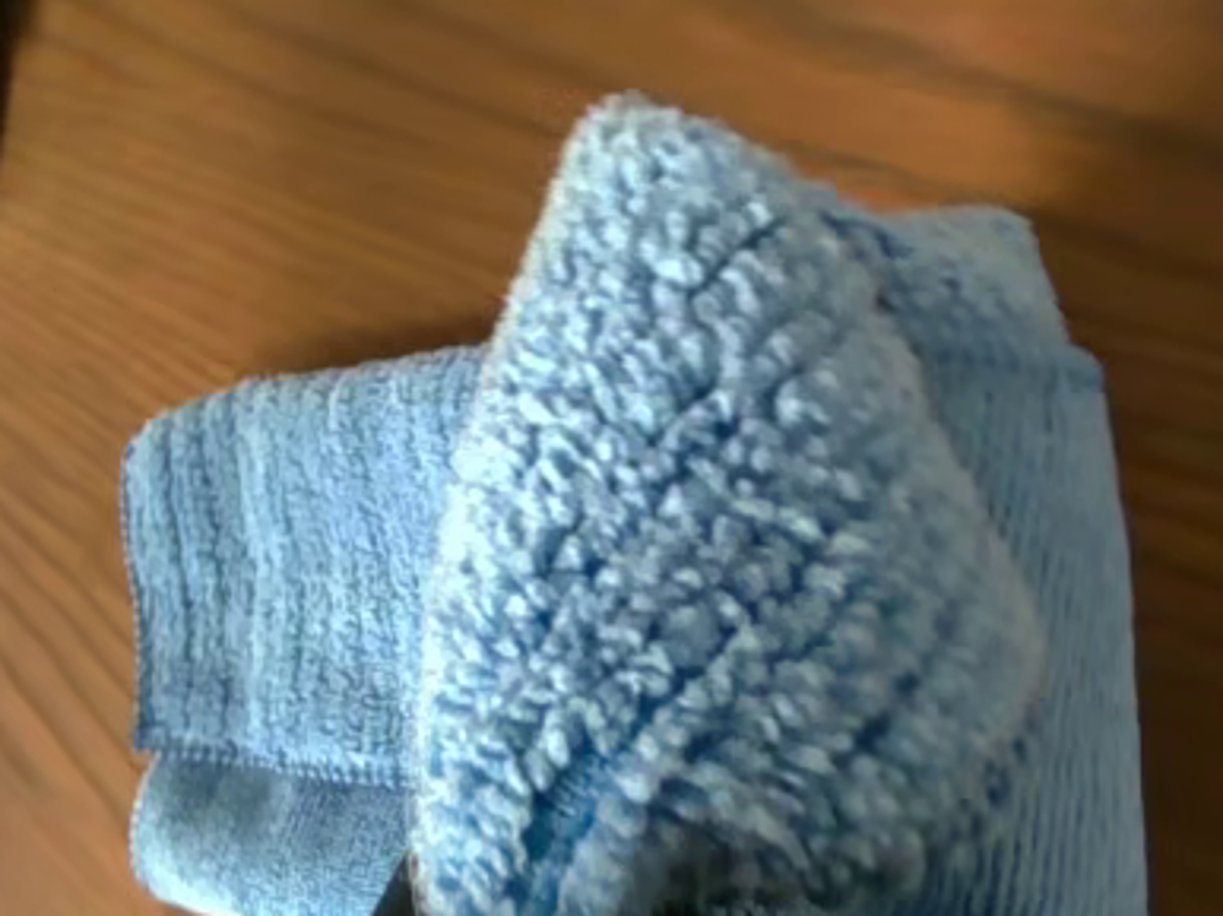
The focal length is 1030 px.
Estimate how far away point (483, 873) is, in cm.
6.7
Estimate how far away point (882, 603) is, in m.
0.072
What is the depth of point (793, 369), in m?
0.075
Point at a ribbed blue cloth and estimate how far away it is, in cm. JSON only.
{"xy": [289, 483], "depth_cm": 17.9}
